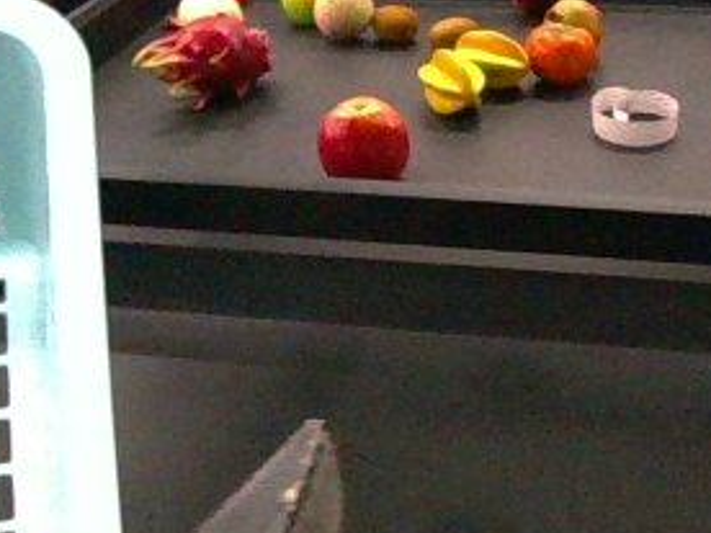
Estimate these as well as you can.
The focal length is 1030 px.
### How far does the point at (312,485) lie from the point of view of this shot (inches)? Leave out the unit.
3.6

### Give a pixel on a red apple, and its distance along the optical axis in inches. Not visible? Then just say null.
(361,135), 41.1 inches

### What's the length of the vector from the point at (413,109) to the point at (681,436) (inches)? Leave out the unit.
23.9

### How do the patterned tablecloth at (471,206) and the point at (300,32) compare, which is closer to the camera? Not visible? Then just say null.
null

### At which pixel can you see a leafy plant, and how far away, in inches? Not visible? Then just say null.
null

